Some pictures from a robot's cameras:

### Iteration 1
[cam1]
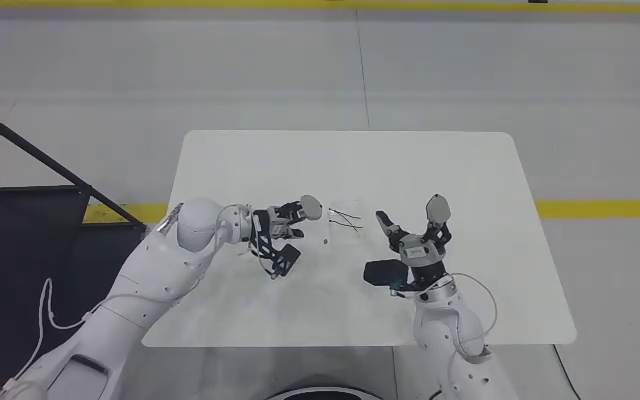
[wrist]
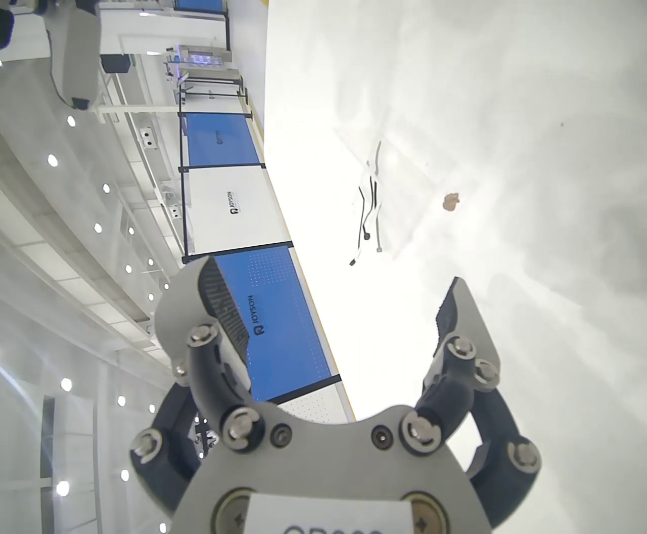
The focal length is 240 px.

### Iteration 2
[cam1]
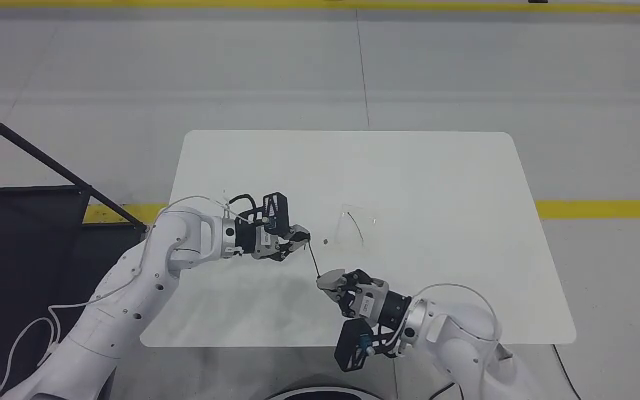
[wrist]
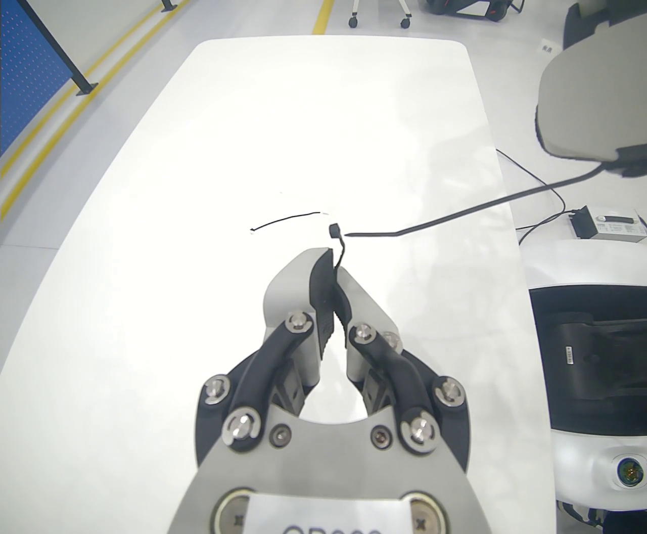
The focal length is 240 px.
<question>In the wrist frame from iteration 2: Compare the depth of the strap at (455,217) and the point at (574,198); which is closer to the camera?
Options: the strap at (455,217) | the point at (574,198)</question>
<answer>the strap at (455,217)</answer>
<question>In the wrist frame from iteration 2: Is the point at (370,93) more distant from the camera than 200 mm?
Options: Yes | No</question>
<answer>Yes</answer>
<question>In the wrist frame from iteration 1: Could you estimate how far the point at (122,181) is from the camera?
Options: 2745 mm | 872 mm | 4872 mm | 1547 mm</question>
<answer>4872 mm</answer>
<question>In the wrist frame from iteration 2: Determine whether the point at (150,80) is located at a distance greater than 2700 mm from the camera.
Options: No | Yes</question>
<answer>No</answer>
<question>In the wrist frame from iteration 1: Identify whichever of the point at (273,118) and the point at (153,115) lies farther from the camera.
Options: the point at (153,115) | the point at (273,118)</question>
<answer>the point at (153,115)</answer>
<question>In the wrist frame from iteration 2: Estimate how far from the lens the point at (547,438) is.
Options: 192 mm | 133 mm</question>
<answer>192 mm</answer>
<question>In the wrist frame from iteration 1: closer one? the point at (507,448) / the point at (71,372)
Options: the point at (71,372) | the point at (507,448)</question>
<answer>the point at (507,448)</answer>
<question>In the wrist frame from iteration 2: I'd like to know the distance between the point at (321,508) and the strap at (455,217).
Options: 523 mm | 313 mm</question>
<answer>313 mm</answer>
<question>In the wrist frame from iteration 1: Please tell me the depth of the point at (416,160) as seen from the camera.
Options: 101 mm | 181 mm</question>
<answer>181 mm</answer>
